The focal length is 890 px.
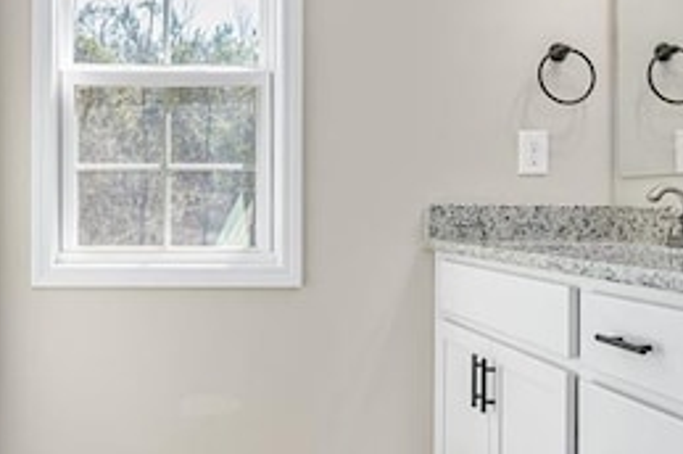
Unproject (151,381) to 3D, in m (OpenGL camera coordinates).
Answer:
(-0.55, -0.45, -2.55)

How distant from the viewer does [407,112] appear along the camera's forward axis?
8.70ft

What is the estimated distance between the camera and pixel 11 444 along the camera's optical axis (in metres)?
2.48

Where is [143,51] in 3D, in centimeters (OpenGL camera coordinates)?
(-59, 52, -257)

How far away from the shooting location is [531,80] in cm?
272

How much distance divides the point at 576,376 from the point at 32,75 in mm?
1594

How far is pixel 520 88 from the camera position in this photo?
272 centimetres

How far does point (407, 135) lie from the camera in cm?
265

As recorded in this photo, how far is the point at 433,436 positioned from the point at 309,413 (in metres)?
0.36

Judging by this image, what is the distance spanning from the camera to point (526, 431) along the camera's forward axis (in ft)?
6.84

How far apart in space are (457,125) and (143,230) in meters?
0.97

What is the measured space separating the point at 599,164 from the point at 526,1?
523 millimetres

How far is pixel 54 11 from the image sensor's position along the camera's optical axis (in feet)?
8.00

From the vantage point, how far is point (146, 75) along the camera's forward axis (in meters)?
2.55

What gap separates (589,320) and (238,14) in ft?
4.48

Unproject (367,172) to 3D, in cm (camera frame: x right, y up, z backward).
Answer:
(7, 16, -264)

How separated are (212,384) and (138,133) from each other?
0.76 meters

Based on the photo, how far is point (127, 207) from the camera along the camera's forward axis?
257cm
